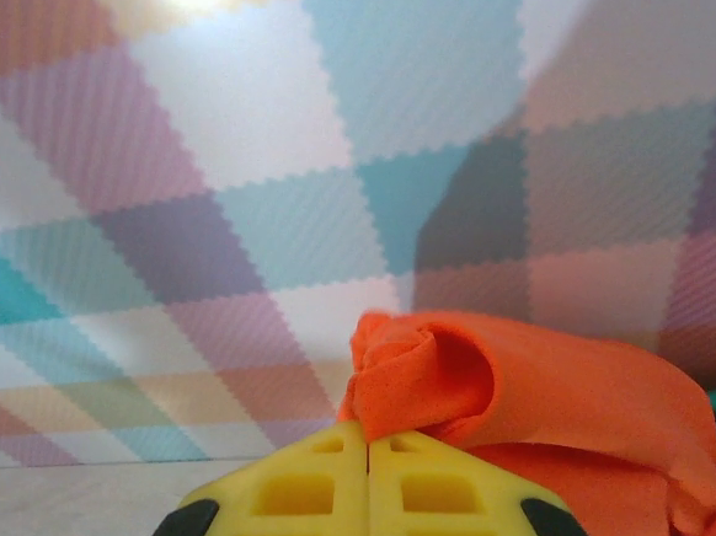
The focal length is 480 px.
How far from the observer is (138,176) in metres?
0.278

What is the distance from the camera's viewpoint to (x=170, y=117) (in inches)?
9.85

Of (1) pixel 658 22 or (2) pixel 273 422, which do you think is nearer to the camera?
(1) pixel 658 22

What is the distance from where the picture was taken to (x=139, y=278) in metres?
0.340

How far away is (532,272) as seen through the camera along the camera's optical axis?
30.7cm

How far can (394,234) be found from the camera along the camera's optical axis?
293mm

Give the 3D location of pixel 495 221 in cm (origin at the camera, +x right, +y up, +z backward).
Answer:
(8.0, 2.7, -28.1)

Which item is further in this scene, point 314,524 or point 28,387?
point 28,387

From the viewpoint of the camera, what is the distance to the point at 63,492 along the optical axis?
1.856 feet

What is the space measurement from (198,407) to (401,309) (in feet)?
0.804

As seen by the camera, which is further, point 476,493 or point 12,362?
point 12,362

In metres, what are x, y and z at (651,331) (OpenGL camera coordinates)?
(0.207, -0.045, -0.338)

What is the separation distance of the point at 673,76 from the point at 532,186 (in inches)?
3.11

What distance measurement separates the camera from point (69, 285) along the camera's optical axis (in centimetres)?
35.2

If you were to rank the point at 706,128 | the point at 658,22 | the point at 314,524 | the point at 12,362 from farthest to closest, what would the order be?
1. the point at 12,362
2. the point at 706,128
3. the point at 658,22
4. the point at 314,524

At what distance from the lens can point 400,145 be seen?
25.1 cm

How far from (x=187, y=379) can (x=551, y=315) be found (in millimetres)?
310

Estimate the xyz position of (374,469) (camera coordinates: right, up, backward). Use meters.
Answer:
(0.002, -0.030, -0.072)

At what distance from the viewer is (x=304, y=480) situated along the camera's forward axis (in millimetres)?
71

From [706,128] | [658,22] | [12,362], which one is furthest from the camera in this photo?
[12,362]

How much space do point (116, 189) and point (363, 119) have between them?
155mm

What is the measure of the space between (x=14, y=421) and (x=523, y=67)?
0.600m

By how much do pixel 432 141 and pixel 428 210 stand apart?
44mm
